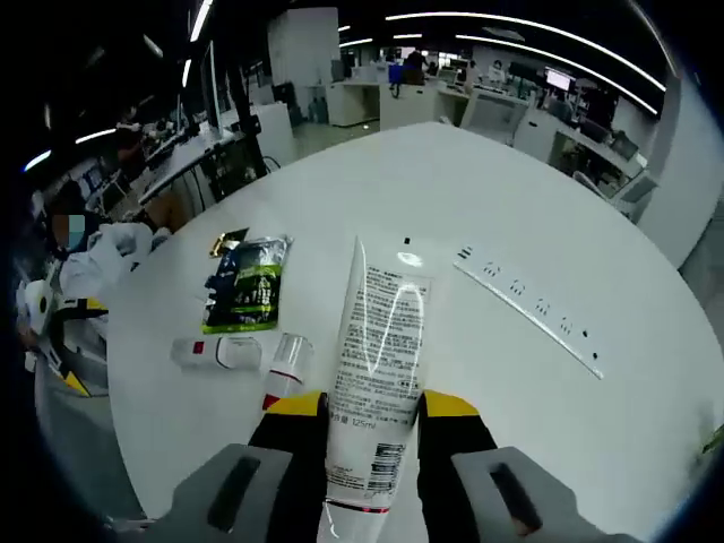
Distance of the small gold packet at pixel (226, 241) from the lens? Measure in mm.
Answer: The camera is 350mm from the small gold packet at pixel (226, 241).
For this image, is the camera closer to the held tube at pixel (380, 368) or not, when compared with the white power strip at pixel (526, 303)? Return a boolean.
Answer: True
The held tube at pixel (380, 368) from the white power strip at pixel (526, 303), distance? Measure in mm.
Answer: That's roughly 239mm.
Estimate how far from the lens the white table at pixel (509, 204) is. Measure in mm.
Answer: It's 387mm away.
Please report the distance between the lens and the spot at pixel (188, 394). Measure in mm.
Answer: Estimated at 194mm.
